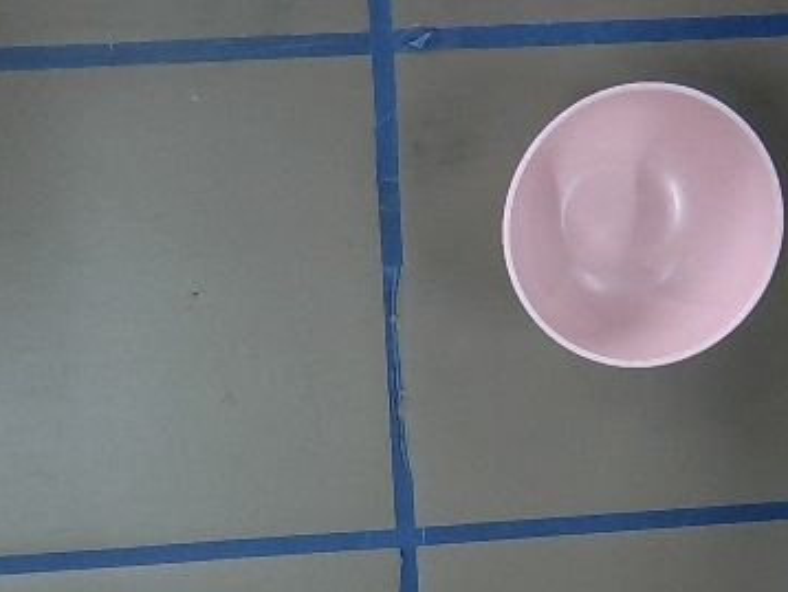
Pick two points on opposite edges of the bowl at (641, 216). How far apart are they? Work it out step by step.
Real size ≈ 12.0 cm
Edges: (642, 82), (642, 366)
Size in the image = 366 - 82 = 284 px
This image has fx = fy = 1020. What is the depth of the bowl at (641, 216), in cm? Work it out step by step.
Depth = focal length × real size / size in the image = 1020 × 12.0 / 284 = 43.1 cm
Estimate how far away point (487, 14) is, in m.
0.454
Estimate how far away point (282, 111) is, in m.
0.456
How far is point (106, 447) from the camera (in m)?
0.486
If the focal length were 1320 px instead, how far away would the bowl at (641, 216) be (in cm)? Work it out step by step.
Depth = focal length × real size / size in the image = 1320 × 12.0 / 284 = 55.8 cm
